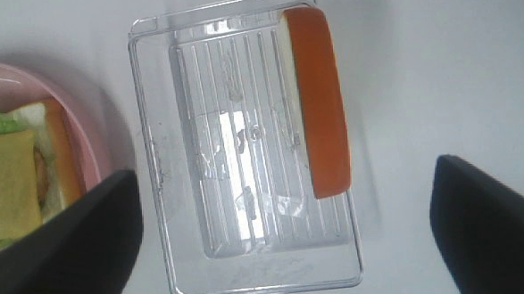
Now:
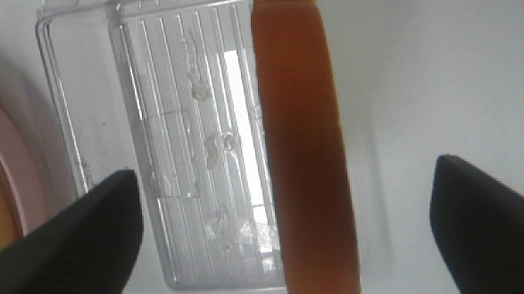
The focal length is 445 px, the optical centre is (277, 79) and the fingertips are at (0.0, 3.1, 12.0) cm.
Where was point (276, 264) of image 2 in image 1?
[292, 229]
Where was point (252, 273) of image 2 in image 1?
[272, 239]
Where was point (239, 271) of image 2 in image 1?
[263, 237]
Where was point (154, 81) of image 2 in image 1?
[200, 89]
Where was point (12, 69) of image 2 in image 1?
[92, 84]
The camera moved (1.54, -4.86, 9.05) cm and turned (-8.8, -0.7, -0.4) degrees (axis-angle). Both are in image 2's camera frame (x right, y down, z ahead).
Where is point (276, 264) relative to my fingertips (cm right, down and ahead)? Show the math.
In image 1: (292, 229)
Lens distortion: small
With the camera's turn undone = (292, 229) rotated by (8.8, 0.7, 0.4) degrees = (296, 156)
Disparity in y = 156 - 264 = -108 px
Pixels from centre = 156 - 79 = 77 px
Depth = (focal length · move down - pixels from centre · move ahead) / disparity = (445 · (-4.86) - 77 · 9.05) / (-108) = (-2162.7 - 696.85) / (-108) = -2859.55 / (-108) = 26.5 cm
Right of the camera = (x - centre x) · depth / focal length = (276 - 277) · 26.5 / 445 = -0.1 cm
Down from the camera = (y - centre y) · depth / focal length = (264 - 79) · 26.5 / 445 = 11.0 cm
Offset = (right, down, depth) - fingertips = (-0.1, 11.0, 26.5) - (0.0, 3.1, 12.0) = (-0.1, 7.9, 14.5) cm
Between the fingers? no
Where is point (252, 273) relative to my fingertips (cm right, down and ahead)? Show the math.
In image 1: (272, 239)
Lens distortion: small
With the camera's turn undone = (272, 239) rotated by (8.8, 0.7, 0.4) degrees = (277, 165)
Disparity in y = 165 - 273 = -108 px
Pixels from centre = 165 - 79 = 86 px
Depth = (focal length · move down - pixels from centre · move ahead) / disparity = (445 · (-4.86) - 86 · 9.05) / (-108) = (-2162.7 - 778.3) / (-108) = -2941 / (-108) = 27.2 cm
Right of the camera = (x - centre x) · depth / focal length = (252 - 277) · 27.2 / 445 = -1.5 cm
Down from the camera = (y - centre y) · depth / focal length = (273 - 79) · 27.2 / 445 = 11.9 cm
Offset = (right, down, depth) - fingertips = (-1.5, 11.9, 27.2) - (0.0, 3.1, 12.0) = (-1.5, 8.8, 15.2) cm
Between the fingers? no
